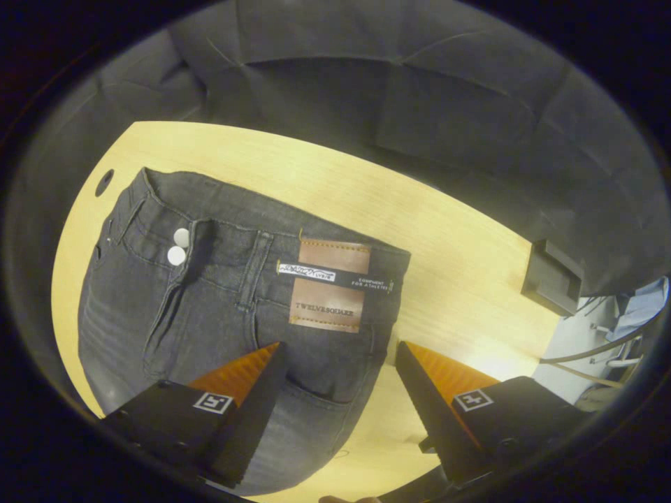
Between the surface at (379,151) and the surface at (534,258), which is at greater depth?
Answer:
The surface at (379,151).
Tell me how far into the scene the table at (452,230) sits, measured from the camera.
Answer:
5.6 inches.
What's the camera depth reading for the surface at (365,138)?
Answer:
24.1 inches.
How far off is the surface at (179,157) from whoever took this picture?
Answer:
7.1 inches.
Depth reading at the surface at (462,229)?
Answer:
5.6 inches.
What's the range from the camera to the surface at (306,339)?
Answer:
5.1 inches.
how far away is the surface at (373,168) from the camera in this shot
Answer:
6.3 inches.
